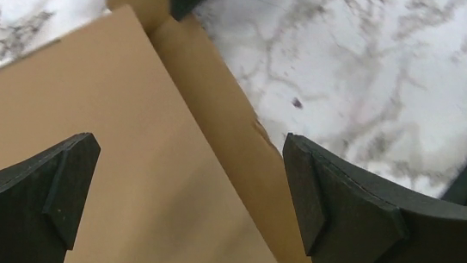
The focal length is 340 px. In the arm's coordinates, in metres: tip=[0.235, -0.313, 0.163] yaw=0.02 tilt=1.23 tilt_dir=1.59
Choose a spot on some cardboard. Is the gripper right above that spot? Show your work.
Cardboard: at (168, 234)
Where the gripper would land: (194, 172)
Error right in the picture ≈ -0.017 m
Error up in the picture ≈ -0.040 m
Picture right, in the arm's axes = (cos(yaw), sin(yaw)) = (cos(0.02), sin(0.02)) = (1.000, 0.020)
Picture up, in the arm's axes = (-sin(yaw), cos(yaw)) = (-0.020, 1.000)
Move = error right · picture right + error up · picture up = -0.017 · (1.000, 0.020) + (-0.040) · (-0.020, 1.000) = (-0.016, -0.040) m
Goal = tip + move = (0.235, -0.313) + (-0.016, -0.040) = (0.219, -0.353) m
Distance to move = √((-0.016)² + (-0.040)²) = 0.043 m
Lined up (within 0.02 m)? 0.043 ≥ 0.02, so no
